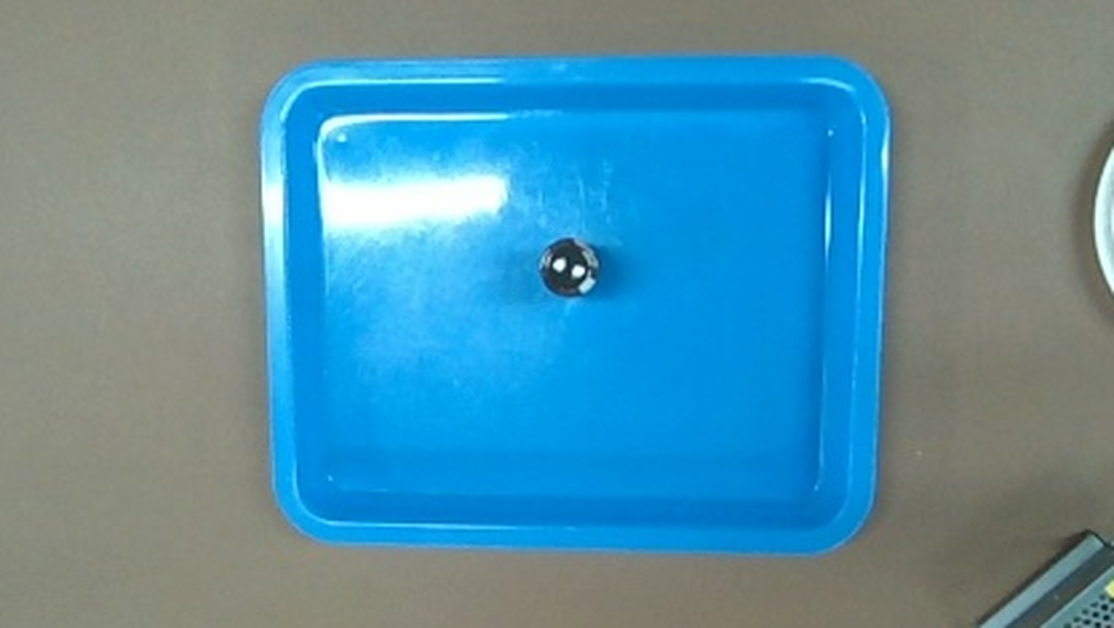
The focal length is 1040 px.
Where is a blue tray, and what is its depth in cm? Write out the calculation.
Position in the image: (685, 404)
Edges: (268, 304), (880, 304)
Apparent span = 880 - 268 = 612 px
Actual span ≈ 33.4 cm
Depth = focal length · actual span / apparent span = 1040 · 33.4 / 612 = 56.8 cm
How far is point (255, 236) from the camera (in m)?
0.594
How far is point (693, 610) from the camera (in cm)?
60.9
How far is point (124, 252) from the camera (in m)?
0.600
